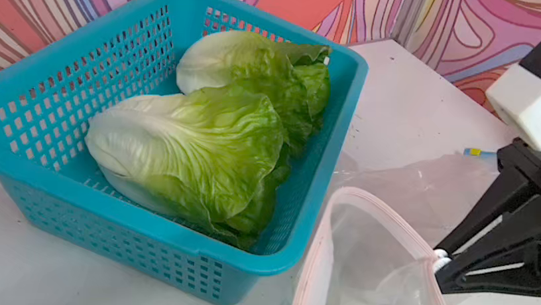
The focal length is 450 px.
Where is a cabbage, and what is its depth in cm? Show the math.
Position in the image: (280, 68)
Opposite edges: (202, 38), (323, 109)
Size in pixels = sqrt((323 - 202)**2 + (109 - 38)**2) = 140 px
True size ~ 15.8 cm
Depth = focal length * true size / size in pixels = 450 * 15.8 / 140 = 50.8 cm
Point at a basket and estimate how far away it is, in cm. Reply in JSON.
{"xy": [20, 121], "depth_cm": 35.5}
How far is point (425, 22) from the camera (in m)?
0.927
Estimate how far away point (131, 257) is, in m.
0.356
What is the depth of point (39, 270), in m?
0.351
